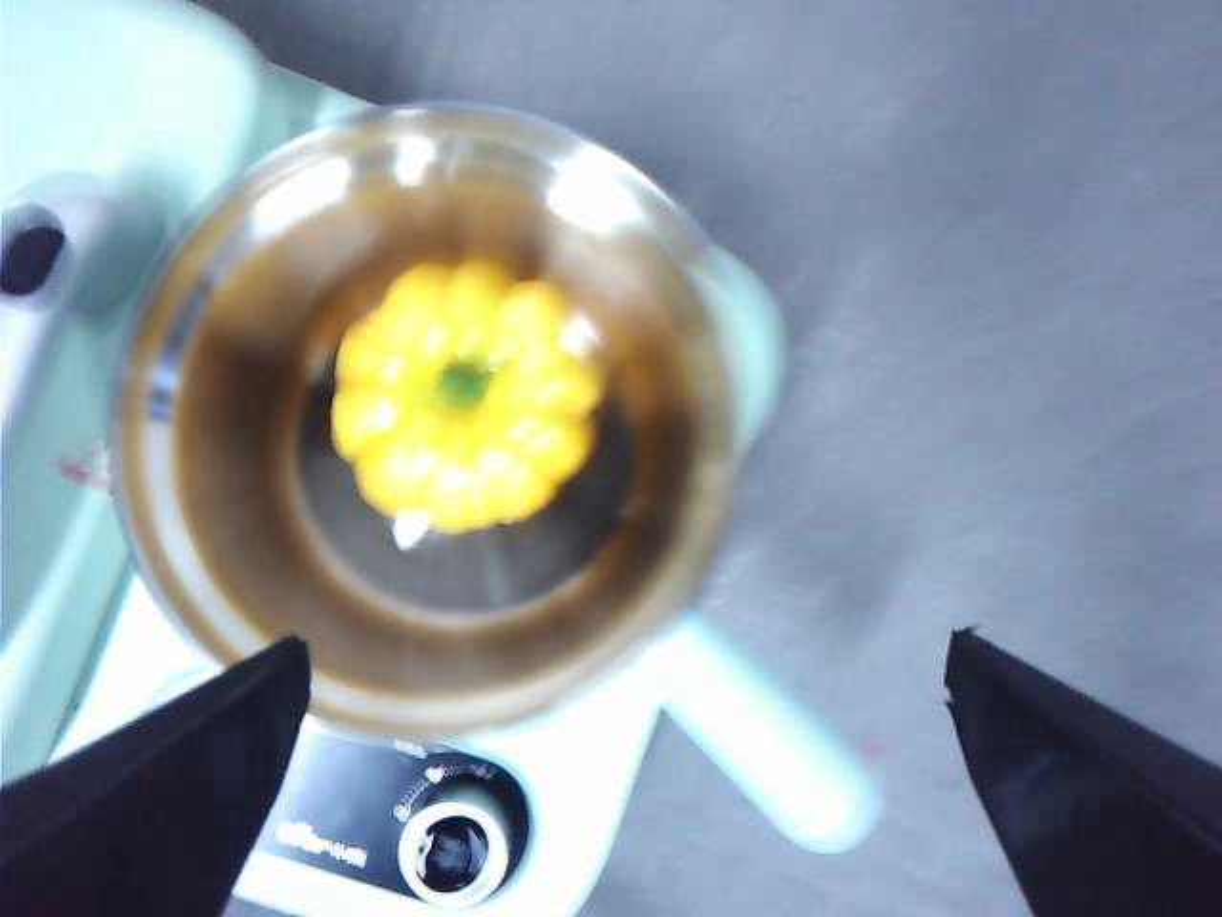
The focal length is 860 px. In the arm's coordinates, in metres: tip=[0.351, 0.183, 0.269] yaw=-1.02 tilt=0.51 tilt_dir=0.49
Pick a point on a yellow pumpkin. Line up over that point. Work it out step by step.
Yellow pumpkin: pixel (464, 390)
Where the gripper would land: (612, 624)
Offset right in the picture: about -0.043 m
Offset up in the picture: about 0.065 m
Picture right, in the arm's axes = (cos(yaw), sin(yaw)) = (cos(-1.02), sin(-1.02)) = (0.523, -0.852)
Picture up, in the arm's axes = (-sin(yaw), cos(yaw)) = (0.852, 0.523)
Move = offset right * picture right + offset up * picture up = -0.043 * (0.523, -0.852) + 0.065 * (0.852, 0.523) = (0.033, 0.071) m
Goal = tip + move = (0.351, 0.183) + (0.033, 0.071) = (0.384, 0.254) m
Length of the move = sqrt(0.033^2 + 0.071^2) = 0.078 m
Already lined up (within 0.02 m)? 0.078 >= 0.02, so no
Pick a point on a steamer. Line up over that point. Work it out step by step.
Steamer: pixel (667, 553)
Where the gripper would land: (612, 624)
Offset right in the picture: about 0.014 m
Offset up in the picture: about 0.019 m
Picture right, in the arm's axes = (cos(yaw), sin(yaw)) = (cos(-1.02), sin(-1.02)) = (0.523, -0.852)
Picture up, in the arm's axes = (-sin(yaw), cos(yaw)) = (0.852, 0.523)
Move = offset right * picture right + offset up * picture up = 0.014 * (0.523, -0.852) + 0.019 * (0.852, 0.523) = (0.024, -0.002) m
Goal = tip + move = (0.351, 0.183) + (0.024, -0.002) = (0.375, 0.181) m
Length of the move = sqrt(0.024^2 + (-0.002)^2) = 0.024 m
Already lined up (within 0.02 m)? 0.024 >= 0.02, so no
